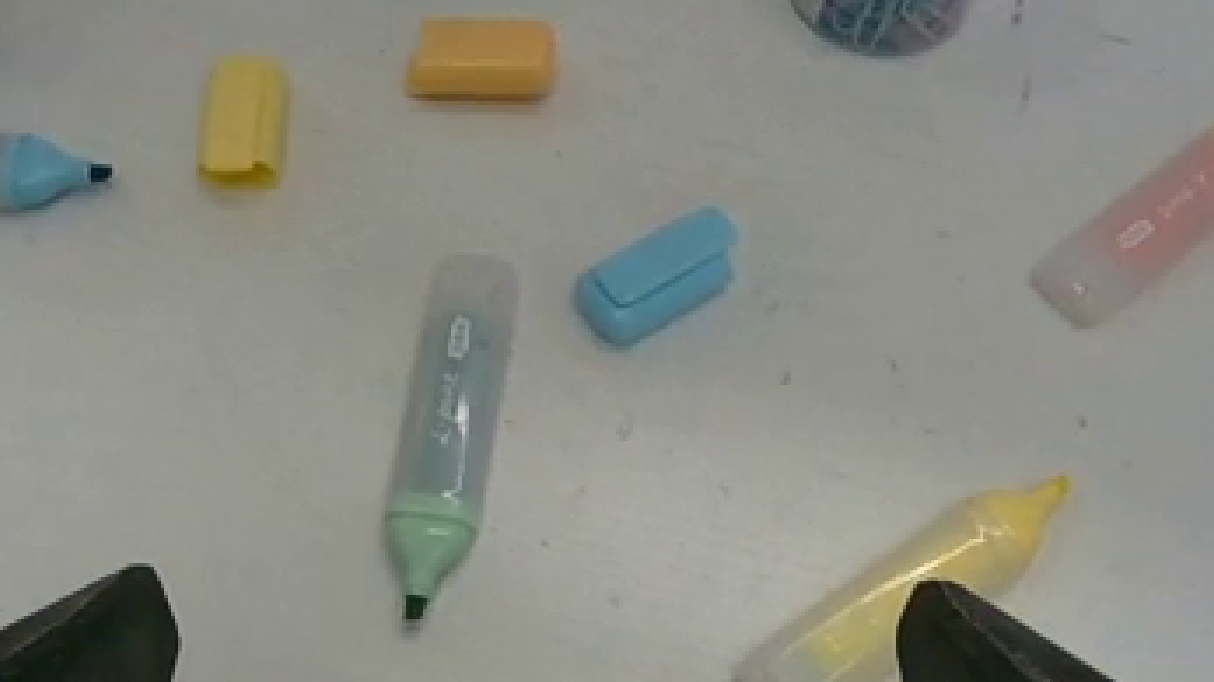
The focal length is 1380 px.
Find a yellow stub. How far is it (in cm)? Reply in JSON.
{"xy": [243, 117], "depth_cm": 39.3}
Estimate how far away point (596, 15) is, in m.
0.432
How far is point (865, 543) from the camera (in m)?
0.360
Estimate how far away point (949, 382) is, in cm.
38.1
